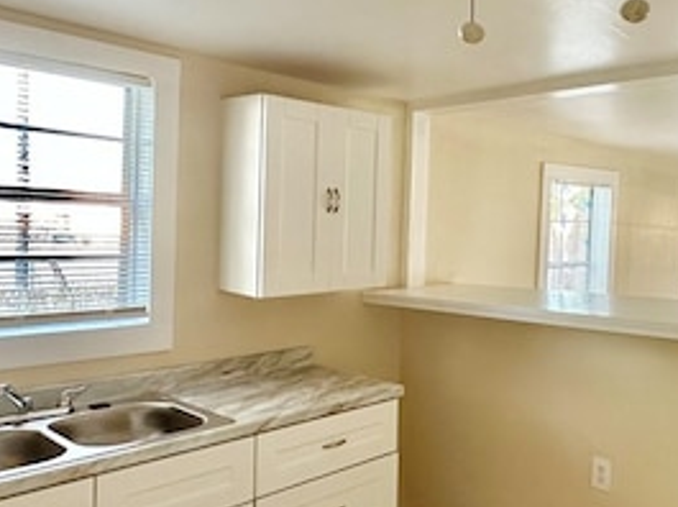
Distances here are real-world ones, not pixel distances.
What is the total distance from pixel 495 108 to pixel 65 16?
1.79m

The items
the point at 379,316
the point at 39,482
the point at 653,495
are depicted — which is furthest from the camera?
the point at 379,316

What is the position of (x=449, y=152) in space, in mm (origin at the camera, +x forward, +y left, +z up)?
(3734, -654, 575)

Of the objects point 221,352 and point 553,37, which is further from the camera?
point 221,352

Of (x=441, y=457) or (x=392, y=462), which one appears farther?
(x=441, y=457)

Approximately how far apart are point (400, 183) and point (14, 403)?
188 centimetres

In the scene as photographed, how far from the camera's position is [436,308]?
9.92ft

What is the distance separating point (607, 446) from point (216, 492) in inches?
58.4

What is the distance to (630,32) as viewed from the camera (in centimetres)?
201

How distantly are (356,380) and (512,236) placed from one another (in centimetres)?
174

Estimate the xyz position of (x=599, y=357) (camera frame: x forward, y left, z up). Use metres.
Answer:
(2.60, -1.10, -0.44)

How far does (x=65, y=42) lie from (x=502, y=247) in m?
2.51

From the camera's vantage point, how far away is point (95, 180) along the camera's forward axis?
2780mm

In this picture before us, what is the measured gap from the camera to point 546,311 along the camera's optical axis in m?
2.58

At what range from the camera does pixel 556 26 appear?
207cm

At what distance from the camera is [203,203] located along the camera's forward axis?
295 centimetres

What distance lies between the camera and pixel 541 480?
284 cm

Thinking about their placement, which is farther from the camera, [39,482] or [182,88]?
[182,88]

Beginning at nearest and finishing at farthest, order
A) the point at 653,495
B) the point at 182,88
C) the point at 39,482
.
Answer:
the point at 39,482
the point at 653,495
the point at 182,88

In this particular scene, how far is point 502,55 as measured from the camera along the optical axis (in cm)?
247

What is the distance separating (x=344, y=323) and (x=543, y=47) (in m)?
1.70

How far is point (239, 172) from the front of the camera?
286cm

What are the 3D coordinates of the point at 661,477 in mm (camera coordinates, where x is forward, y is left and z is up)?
(2368, -1257, -885)
